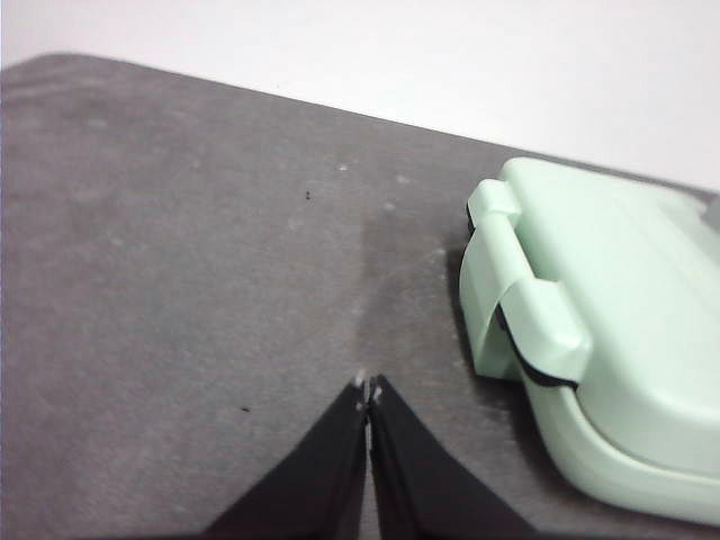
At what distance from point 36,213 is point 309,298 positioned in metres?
0.20

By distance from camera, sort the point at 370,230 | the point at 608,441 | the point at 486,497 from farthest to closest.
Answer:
1. the point at 370,230
2. the point at 608,441
3. the point at 486,497

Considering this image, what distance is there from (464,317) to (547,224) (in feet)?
0.27

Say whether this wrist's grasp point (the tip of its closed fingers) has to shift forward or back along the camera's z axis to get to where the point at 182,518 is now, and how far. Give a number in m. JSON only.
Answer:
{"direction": "forward", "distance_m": 0.081}

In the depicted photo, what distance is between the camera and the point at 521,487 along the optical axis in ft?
0.82

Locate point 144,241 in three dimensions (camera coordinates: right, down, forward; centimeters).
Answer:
(-15.2, -2.0, 34.8)

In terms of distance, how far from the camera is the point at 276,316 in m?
0.31

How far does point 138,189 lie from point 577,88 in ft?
1.82

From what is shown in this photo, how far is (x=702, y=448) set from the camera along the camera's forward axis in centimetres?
20.0

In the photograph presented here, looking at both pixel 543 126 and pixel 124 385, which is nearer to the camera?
pixel 124 385

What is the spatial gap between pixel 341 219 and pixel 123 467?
26.3 centimetres

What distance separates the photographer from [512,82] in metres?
0.67

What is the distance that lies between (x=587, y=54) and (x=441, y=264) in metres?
0.42

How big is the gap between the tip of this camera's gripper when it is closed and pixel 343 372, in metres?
0.17

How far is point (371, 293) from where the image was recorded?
356 mm

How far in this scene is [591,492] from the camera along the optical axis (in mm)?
230

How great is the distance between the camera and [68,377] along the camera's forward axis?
0.25 meters

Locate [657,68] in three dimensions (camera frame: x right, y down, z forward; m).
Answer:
(0.369, -0.259, 0.655)

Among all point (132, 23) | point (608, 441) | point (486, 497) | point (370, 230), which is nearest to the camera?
point (486, 497)

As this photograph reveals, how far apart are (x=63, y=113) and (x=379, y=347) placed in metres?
0.40

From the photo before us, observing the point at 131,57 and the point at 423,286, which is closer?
the point at 423,286

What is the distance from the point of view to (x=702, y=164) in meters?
0.73

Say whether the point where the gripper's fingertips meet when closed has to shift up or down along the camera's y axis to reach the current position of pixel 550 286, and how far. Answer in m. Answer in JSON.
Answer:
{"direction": "up", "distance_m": 0.022}

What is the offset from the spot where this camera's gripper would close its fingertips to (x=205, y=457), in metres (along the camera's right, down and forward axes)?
(-0.073, 0.053, 0.105)

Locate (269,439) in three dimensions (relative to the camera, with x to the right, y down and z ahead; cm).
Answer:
(-4.7, 8.0, 24.2)

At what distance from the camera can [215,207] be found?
40.5 cm

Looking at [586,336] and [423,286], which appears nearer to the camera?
[586,336]
